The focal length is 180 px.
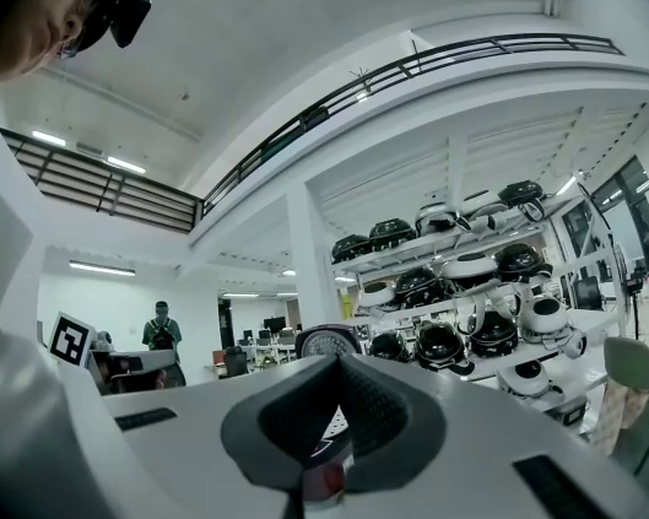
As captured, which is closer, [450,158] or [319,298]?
[319,298]

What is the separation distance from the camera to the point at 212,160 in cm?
381.9

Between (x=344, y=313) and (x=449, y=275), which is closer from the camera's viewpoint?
(x=449, y=275)

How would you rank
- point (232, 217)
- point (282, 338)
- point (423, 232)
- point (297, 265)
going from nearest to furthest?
point (423, 232) → point (297, 265) → point (232, 217) → point (282, 338)

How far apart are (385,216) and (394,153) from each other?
170.0 centimetres

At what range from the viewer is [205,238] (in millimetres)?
2614

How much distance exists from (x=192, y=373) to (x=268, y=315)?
123.92 inches

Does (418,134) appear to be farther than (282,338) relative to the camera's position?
No

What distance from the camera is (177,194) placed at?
2.953 meters

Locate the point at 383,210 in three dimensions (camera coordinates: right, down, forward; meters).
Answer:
(0.931, -0.788, 2.809)

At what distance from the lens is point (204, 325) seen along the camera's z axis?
3.928 metres

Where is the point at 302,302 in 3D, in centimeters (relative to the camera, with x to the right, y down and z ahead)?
(-16.9, 32.6, 138.0)

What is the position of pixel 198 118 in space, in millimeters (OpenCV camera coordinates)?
(-2560, -2815, 2847)

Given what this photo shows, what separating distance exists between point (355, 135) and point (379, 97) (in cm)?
38.3

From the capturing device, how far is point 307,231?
1.476 m

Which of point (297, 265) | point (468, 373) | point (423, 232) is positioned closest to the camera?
point (468, 373)

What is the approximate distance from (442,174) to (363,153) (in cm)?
141.7

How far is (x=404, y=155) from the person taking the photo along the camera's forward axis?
1728 mm

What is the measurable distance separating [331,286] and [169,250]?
300.3 cm

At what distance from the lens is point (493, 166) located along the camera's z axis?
181.2 centimetres

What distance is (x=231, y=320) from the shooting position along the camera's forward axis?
543.0 centimetres

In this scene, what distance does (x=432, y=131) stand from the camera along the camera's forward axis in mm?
1162

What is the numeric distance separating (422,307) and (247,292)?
5536 mm
